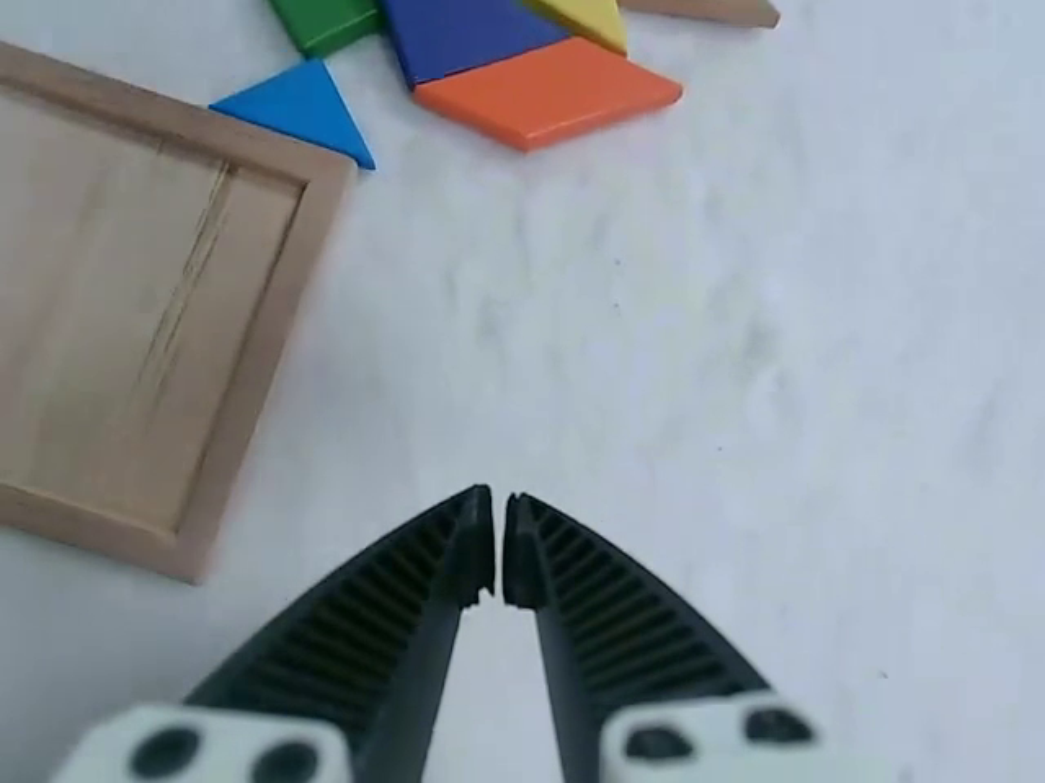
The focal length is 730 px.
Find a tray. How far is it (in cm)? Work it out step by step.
Position in the image: (263, 376)
Endpoints: (37, 534), (181, 101)
Size in the image = √((181 − 37)² + (534 − 101)²) = 456 px
Physical size ≈ 12.2 cm
Distance = focal length × physical size ÷ size in the image = 730 × 12.2 ÷ 456 = 19.5 cm
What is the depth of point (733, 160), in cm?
21.1
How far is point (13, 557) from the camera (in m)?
0.193
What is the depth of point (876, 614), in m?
0.198
